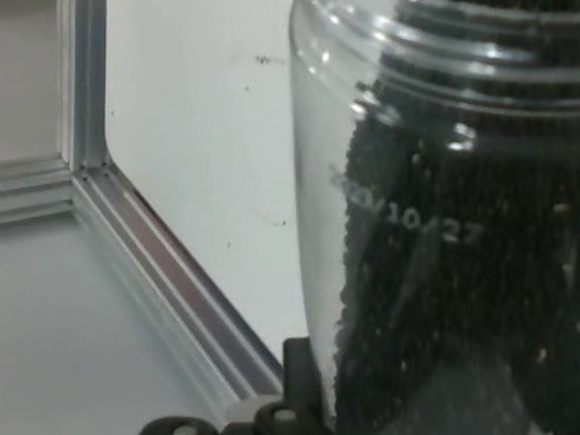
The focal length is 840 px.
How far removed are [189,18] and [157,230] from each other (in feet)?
1.343

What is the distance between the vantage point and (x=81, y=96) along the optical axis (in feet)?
3.482

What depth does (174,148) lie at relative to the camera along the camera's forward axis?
736 millimetres

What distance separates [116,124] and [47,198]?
307 millimetres

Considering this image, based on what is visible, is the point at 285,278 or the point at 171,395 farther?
the point at 171,395

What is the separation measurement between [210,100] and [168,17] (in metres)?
0.090

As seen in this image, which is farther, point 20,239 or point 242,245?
point 20,239

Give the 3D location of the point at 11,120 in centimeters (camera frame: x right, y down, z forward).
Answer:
(-44.2, -15.5, 134.8)

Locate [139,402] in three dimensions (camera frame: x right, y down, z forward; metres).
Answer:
(-0.154, 0.190, 0.862)

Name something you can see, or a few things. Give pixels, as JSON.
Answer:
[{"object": "jar", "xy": [501, 242]}]

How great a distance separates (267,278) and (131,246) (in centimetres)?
39.7

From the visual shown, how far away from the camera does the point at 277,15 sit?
0.561 metres

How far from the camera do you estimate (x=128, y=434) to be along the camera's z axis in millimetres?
820

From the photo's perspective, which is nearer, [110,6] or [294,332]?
[294,332]

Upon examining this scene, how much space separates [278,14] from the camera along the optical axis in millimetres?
559

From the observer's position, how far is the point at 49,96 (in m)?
1.431

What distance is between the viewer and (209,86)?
0.661 m

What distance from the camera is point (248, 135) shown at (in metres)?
0.625
